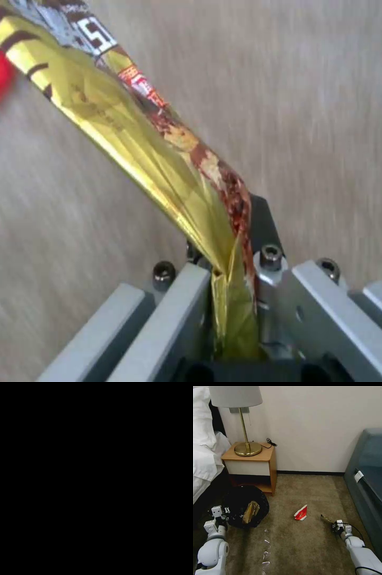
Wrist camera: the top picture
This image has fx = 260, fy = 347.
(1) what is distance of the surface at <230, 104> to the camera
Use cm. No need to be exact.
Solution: 25 cm.
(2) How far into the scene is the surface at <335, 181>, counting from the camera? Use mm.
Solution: 209 mm.
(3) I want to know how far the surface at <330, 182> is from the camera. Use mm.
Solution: 208 mm.
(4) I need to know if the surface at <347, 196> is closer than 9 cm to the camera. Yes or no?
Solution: No.
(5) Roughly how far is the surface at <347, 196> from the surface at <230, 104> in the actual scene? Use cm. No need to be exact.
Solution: 12 cm.
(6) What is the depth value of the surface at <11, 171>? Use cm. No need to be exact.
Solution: 23 cm.
